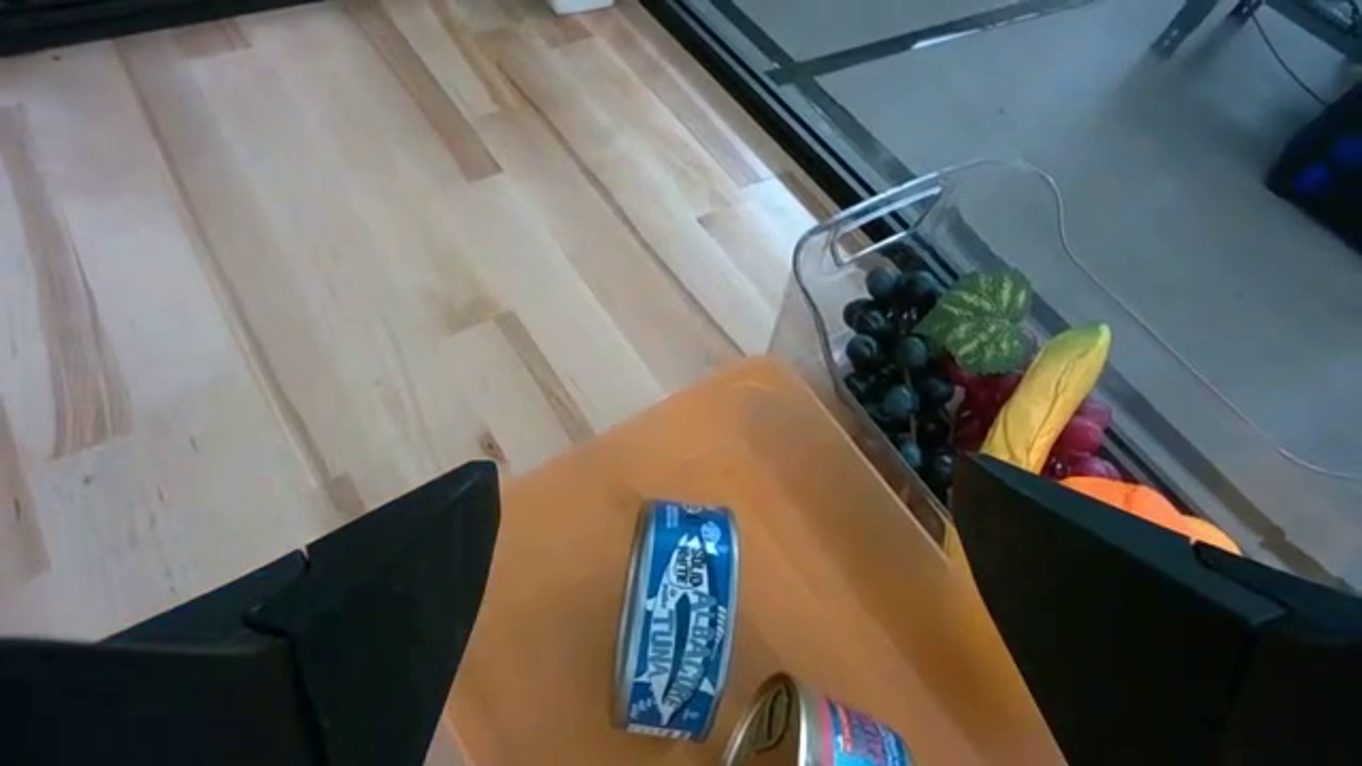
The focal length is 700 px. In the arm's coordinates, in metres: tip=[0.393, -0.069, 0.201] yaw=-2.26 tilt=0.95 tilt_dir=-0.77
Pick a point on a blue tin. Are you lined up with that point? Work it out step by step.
Blue tin: pixel (679, 618)
Where the gripper would land if lowered straight down: (660, 664)
Offset right in the image ≈ 0.006 m
Offset up in the image ≈ 0.014 m
Image right, in the arm's axes = (cos(yaw), sin(yaw)) = (cos(-2.26), sin(-2.26)) = (-0.636, -0.772)
Image up, in the arm's axes = (-sin(yaw), cos(yaw)) = (0.772, -0.636)
Move = offset right * image right + offset up * image up = 0.006 * (-0.636, -0.772) + 0.014 * (0.772, -0.636) = (0.007, -0.014) m
New position = tip + move = (0.393, -0.069) + (0.007, -0.014) = (0.400, -0.083) m
Length of the move = sqrt(0.007^2 + (-0.014)^2) = 0.016 m
Lined up (within 0.02 m)? 0.016 < 0.02, so yes
